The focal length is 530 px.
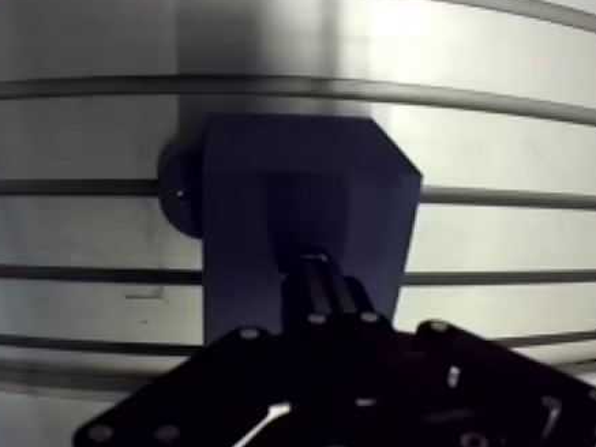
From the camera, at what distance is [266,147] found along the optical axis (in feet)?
0.61

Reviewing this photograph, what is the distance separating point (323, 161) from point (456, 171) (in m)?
0.10

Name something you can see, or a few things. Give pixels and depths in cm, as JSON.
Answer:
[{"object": "block", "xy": [306, 175], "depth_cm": 17.0}]

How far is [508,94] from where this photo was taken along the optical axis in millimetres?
238

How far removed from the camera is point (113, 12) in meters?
0.20

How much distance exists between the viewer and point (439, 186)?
257 mm

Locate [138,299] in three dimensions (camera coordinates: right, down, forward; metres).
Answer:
(-0.084, 0.040, 0.267)

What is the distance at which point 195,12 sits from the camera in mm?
205

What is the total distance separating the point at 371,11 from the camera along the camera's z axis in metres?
0.21

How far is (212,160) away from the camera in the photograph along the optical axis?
173 mm

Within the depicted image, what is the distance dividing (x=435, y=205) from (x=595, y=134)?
0.10 meters

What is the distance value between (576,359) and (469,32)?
0.813 ft

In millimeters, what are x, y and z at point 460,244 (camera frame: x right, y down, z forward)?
(88, 11, 274)

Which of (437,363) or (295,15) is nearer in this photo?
(437,363)

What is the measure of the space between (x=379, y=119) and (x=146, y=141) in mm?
107

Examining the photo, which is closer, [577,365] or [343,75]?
[343,75]

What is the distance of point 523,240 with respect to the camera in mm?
279

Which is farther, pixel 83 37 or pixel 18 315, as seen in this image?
pixel 18 315
